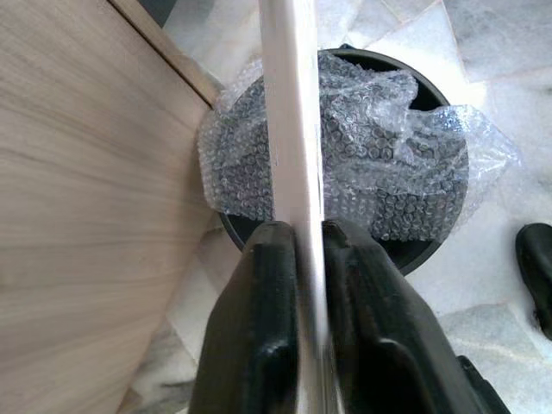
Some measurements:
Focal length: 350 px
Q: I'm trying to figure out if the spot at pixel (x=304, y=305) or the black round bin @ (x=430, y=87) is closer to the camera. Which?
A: The spot at pixel (x=304, y=305)
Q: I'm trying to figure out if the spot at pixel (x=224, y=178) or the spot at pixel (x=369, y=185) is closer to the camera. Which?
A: The spot at pixel (x=369, y=185)
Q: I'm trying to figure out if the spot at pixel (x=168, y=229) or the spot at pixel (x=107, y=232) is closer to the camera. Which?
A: The spot at pixel (x=107, y=232)
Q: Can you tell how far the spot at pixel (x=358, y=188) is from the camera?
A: 13 inches
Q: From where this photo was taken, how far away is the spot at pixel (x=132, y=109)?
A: 13 inches
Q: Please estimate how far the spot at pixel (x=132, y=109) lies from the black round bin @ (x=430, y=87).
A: 13 inches
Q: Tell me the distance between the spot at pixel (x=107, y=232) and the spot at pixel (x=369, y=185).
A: 11 inches
